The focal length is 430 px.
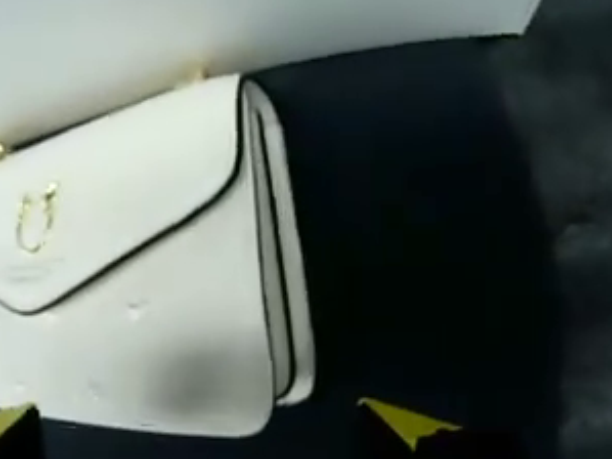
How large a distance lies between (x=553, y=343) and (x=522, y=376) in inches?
0.75

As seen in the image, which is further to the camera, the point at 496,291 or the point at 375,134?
the point at 375,134

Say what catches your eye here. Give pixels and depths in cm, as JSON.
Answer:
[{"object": "bag", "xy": [113, 261], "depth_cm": 14.1}]

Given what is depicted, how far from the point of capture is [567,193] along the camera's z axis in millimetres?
165

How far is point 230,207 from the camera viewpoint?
13.9 cm

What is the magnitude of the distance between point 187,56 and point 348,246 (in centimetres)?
11.5

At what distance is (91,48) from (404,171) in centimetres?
14.9

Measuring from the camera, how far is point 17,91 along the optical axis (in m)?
0.182

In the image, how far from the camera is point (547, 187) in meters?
0.168

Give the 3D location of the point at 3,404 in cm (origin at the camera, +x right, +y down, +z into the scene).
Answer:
(-13.3, 8.1, 15.0)

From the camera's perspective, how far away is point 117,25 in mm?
156

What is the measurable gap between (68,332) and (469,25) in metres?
0.219

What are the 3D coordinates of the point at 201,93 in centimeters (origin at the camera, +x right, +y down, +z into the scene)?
(-3.7, -5.1, 15.2)

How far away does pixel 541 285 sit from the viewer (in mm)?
164

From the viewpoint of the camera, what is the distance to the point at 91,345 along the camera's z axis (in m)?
0.142

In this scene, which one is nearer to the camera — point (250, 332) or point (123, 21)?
point (250, 332)

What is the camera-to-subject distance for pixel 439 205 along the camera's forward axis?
0.179m

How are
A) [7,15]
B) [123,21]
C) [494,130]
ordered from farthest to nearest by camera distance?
[494,130] → [123,21] → [7,15]
